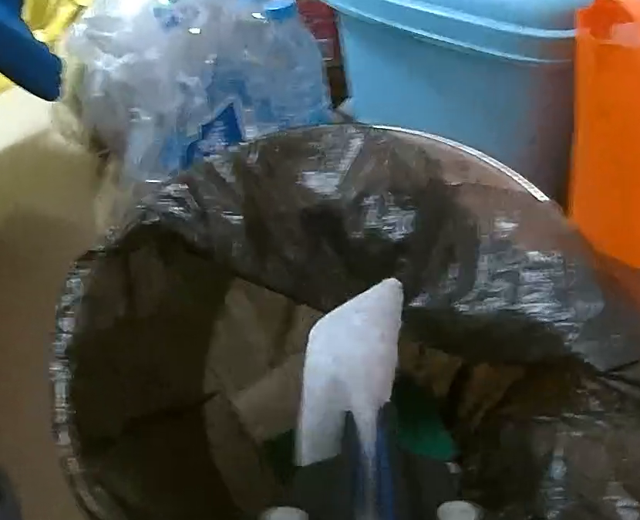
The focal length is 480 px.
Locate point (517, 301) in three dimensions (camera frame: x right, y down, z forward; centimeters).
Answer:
(7.2, 1.4, 16.3)

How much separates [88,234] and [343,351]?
55.7 cm

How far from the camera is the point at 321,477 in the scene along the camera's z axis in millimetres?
90

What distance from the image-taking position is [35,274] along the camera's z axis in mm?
556

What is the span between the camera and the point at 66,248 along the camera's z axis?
0.572 metres

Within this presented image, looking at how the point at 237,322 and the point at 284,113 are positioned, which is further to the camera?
the point at 284,113

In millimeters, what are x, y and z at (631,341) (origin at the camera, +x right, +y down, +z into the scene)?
(110, 27, 140)

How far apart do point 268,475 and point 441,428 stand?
12.6 cm

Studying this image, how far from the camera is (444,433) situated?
0.309m

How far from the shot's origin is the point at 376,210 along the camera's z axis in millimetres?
241

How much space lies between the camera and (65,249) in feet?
1.872

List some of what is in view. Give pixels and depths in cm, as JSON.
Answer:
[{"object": "white tissue", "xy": [349, 379], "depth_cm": 11.9}]

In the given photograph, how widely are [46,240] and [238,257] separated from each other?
1.642ft

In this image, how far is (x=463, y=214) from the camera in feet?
0.626

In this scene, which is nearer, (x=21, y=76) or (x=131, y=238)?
(x=131, y=238)

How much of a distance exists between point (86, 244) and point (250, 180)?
1.367ft

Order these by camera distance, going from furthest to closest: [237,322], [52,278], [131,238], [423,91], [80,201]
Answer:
[80,201] → [52,278] → [423,91] → [237,322] → [131,238]

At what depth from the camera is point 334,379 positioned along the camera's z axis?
0.394 ft
